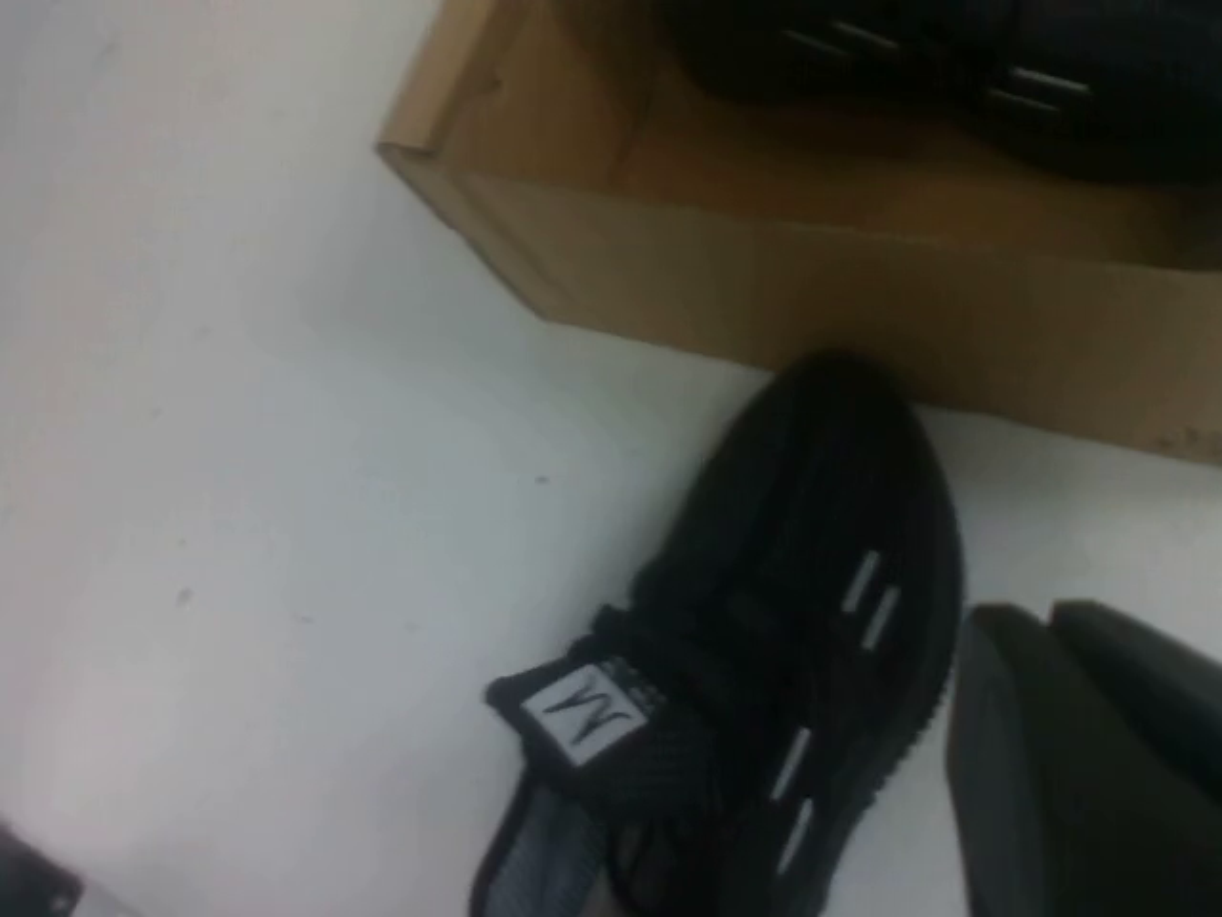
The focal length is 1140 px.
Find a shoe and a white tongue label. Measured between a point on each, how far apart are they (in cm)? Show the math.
Shoe: pixel (715, 736), depth ≈ 35.9 cm
White tongue label: pixel (583, 707), depth ≈ 35.5 cm
Difference across the image ≈ 4.2 cm
Depth difference = 35.9 − 35.5 = 0.4 cm
Distance = √(difference across the image² + depth difference²) = √(4.2² + 0.4²) = 4.2 cm
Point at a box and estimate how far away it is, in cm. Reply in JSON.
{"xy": [642, 209], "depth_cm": 37.0}
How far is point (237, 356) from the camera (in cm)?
61.5
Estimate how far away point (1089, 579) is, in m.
0.386
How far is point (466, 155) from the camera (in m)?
0.454
